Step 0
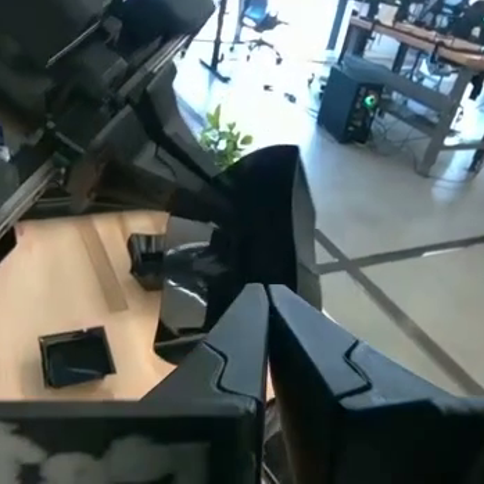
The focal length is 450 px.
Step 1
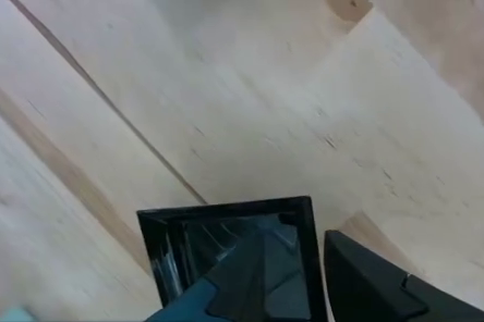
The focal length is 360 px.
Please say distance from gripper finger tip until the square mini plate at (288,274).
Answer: 0.7in.
